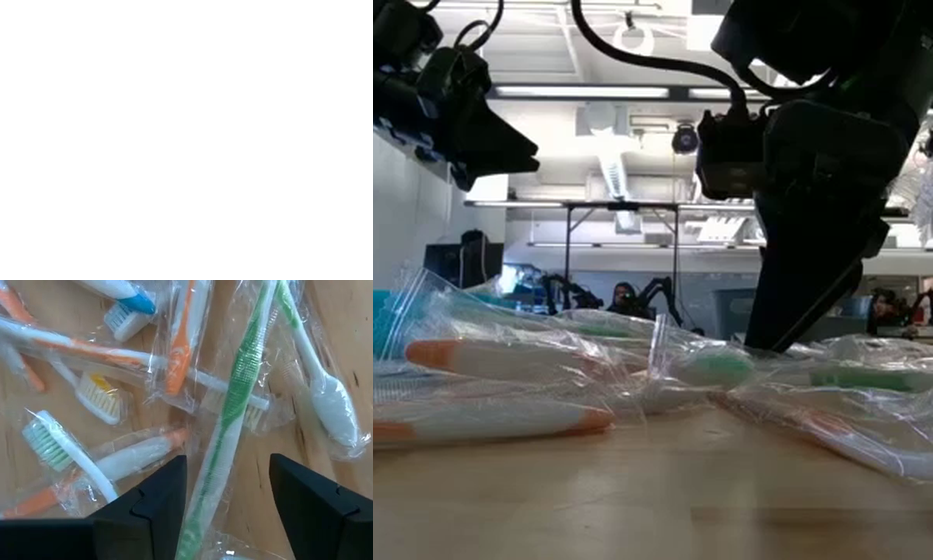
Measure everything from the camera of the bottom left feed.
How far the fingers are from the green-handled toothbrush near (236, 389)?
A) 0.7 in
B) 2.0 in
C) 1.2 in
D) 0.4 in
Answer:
C)
